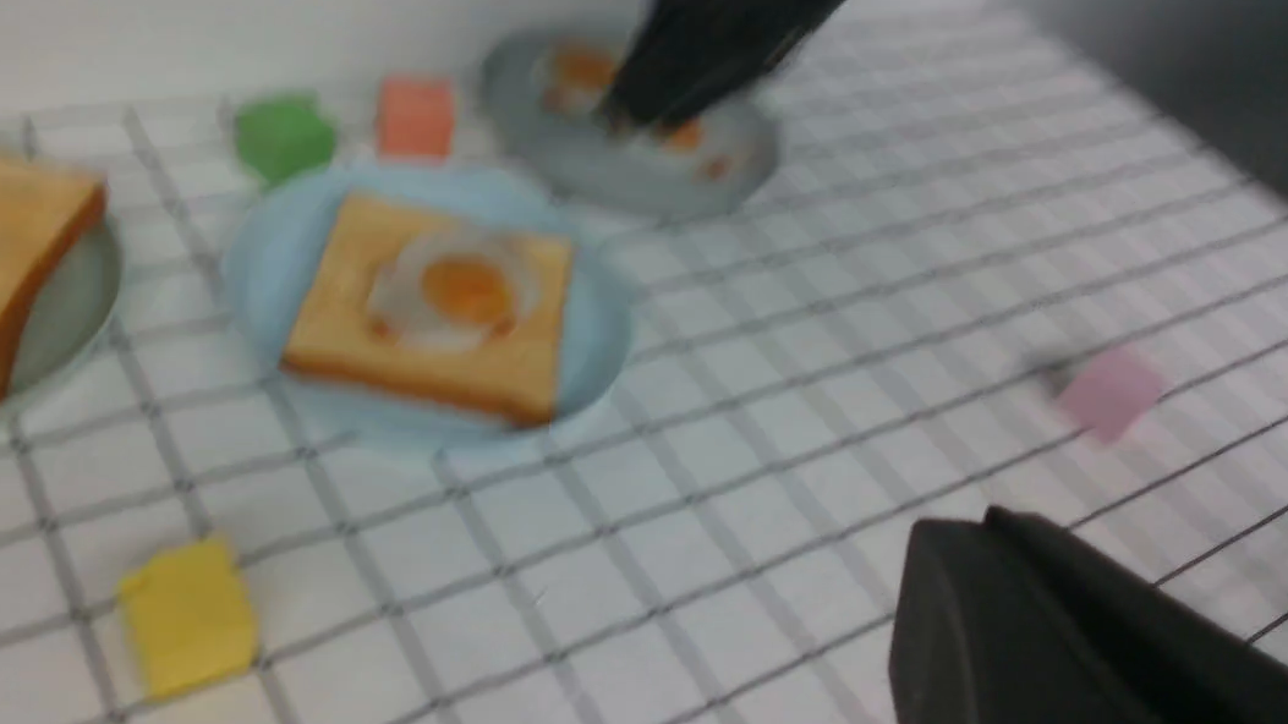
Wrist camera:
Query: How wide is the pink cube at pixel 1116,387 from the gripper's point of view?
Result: Something like 0.043m.
